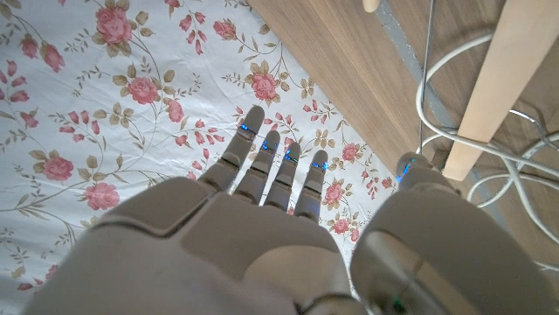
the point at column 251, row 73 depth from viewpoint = 43.3 centimetres
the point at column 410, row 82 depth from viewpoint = 24.8 centimetres
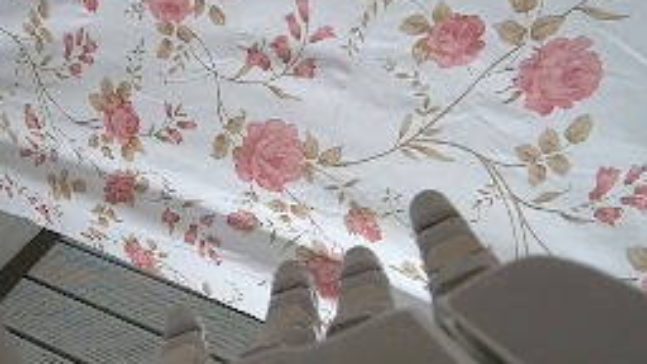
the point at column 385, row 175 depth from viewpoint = 64.2 centimetres
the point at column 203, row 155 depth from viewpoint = 68.1 centimetres
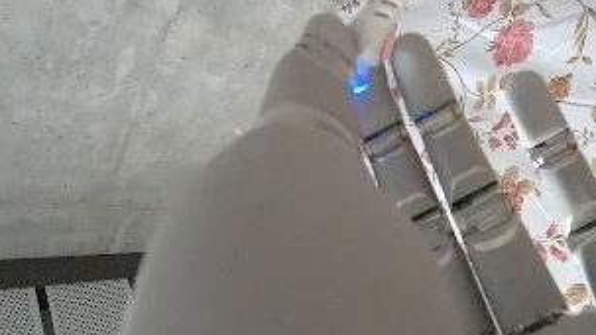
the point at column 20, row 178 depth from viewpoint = 111.0 centimetres
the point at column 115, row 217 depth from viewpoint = 128.8 centimetres
